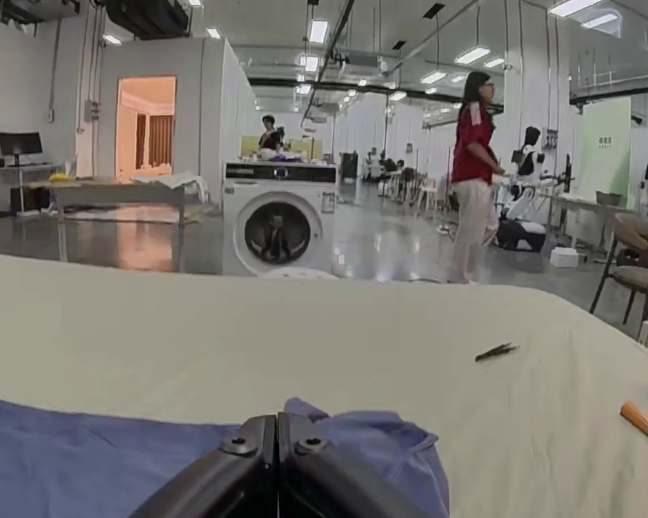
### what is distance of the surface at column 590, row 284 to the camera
332.5 centimeters

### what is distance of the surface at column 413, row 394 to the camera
48.3 centimeters

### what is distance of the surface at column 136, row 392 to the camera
42.0 centimeters

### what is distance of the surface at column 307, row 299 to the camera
81.2 centimeters

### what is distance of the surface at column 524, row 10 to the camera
575.5 centimeters

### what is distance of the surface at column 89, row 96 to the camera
568.7 centimeters

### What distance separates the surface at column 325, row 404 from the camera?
44.9 centimeters

